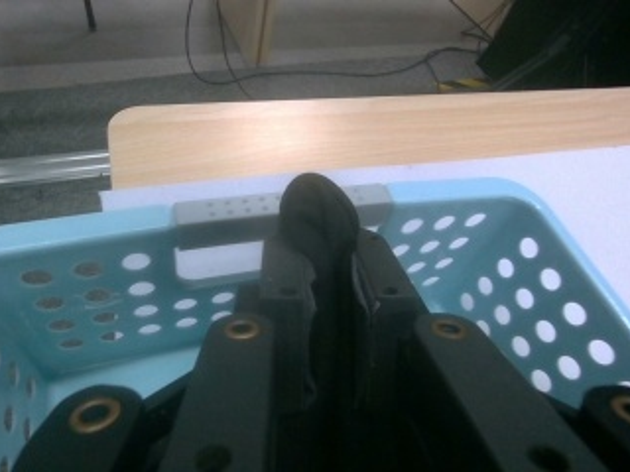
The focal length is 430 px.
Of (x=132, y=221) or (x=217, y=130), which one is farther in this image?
(x=217, y=130)

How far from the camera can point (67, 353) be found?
6.45 inches

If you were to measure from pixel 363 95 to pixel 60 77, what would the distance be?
97.3 cm

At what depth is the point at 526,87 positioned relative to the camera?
1.482 meters

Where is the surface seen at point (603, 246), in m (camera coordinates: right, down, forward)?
(0.191, 0.007, 0.300)

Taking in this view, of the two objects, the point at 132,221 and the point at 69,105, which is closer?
the point at 132,221

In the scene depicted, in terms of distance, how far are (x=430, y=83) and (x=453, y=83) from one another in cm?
9.0

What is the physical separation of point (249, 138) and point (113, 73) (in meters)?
1.195

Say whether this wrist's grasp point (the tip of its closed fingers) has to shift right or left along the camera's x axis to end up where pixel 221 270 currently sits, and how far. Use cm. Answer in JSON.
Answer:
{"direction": "left", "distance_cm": 3.8}

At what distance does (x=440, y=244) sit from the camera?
0.192 metres

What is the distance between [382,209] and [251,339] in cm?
10.2

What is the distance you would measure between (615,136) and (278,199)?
419 millimetres

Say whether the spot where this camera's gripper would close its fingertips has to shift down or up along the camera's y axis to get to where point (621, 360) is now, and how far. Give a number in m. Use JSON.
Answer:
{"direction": "down", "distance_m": 0.035}

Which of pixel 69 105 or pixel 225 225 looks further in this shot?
pixel 69 105

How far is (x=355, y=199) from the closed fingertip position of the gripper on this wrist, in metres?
0.049

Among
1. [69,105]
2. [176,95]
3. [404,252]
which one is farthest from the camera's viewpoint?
[176,95]

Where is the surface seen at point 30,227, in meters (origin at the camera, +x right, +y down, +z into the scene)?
(-0.086, -0.003, 0.121)

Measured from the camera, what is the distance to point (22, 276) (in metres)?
0.123

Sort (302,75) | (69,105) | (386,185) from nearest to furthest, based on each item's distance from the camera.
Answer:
(386,185), (69,105), (302,75)

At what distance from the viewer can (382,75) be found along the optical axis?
5.279ft

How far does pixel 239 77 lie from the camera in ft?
4.611

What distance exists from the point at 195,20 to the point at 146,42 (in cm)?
22.9

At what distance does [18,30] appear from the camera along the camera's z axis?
1.282 metres

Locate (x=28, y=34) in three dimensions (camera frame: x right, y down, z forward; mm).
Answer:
(-915, -645, 1285)

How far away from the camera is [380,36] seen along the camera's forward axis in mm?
1778

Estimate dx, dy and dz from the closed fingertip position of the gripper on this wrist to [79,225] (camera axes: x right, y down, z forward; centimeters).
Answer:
(-7.3, -1.1, 1.2)

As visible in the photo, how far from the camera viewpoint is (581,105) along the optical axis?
1.481 feet
